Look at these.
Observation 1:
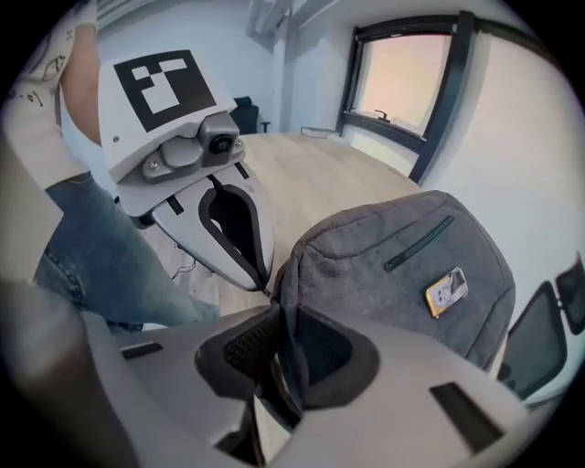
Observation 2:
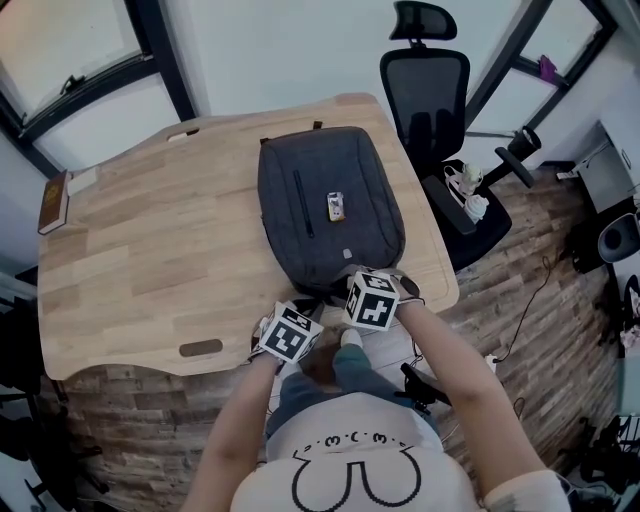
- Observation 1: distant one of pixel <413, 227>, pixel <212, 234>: pixel <413, 227>
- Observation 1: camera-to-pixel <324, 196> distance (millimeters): 309
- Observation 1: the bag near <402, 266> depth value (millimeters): 149
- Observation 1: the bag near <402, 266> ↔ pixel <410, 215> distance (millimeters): 85
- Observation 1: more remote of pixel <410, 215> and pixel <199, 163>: pixel <410, 215>
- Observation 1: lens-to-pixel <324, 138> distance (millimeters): 759
